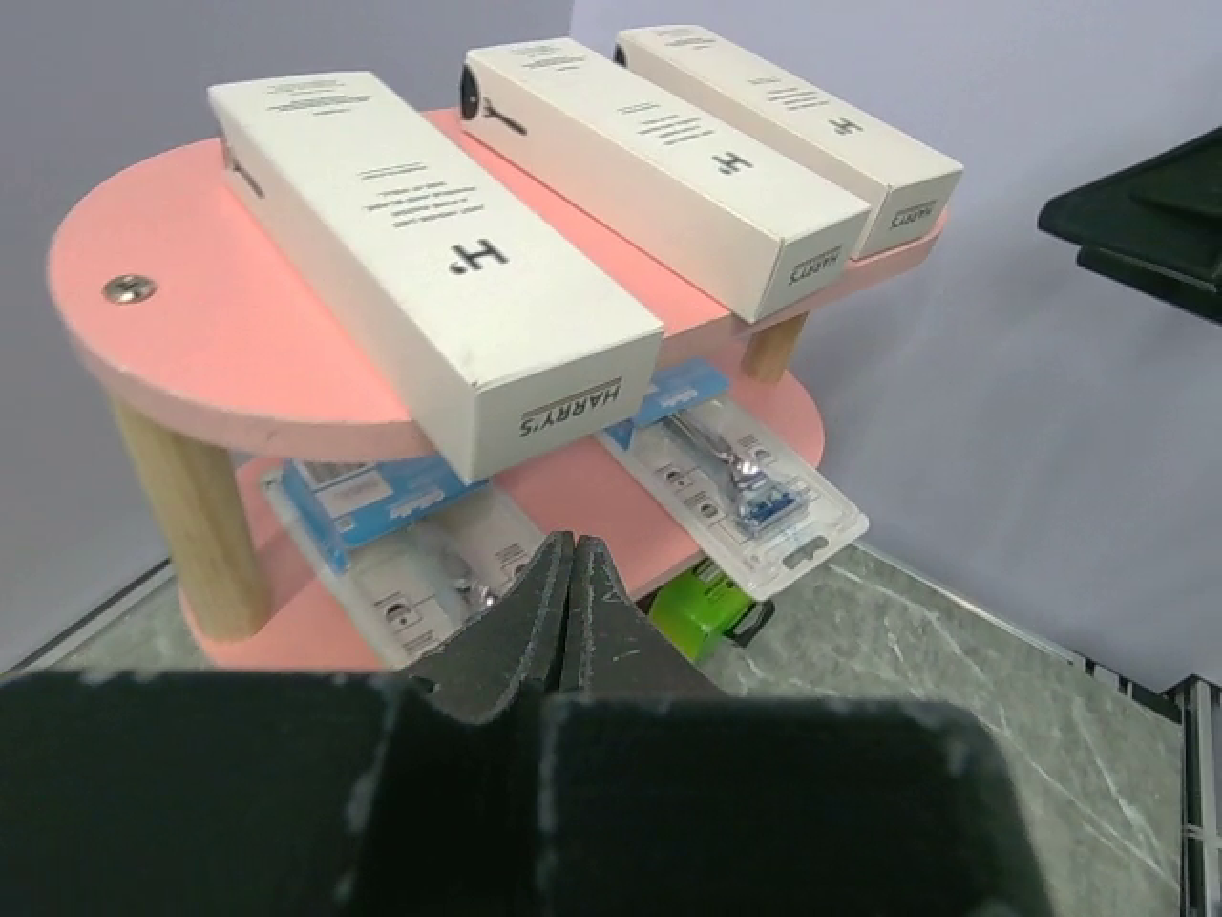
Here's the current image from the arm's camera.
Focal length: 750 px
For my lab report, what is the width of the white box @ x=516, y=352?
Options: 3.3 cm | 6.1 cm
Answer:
6.1 cm
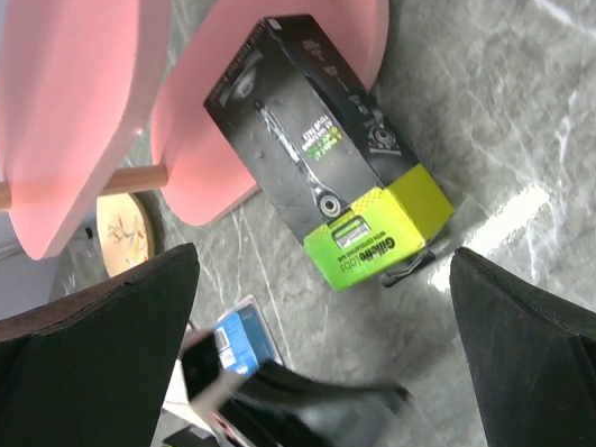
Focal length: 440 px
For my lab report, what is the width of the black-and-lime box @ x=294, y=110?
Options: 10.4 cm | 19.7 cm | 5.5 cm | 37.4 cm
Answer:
10.4 cm
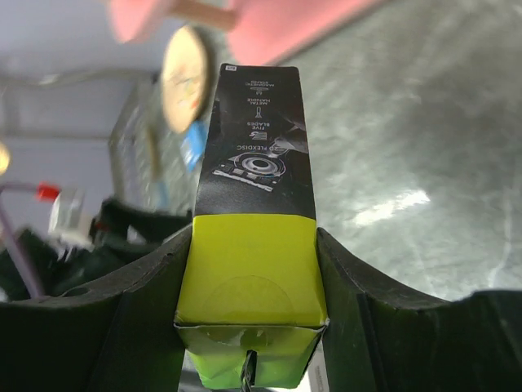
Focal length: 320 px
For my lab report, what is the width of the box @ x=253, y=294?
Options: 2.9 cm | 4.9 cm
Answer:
4.9 cm
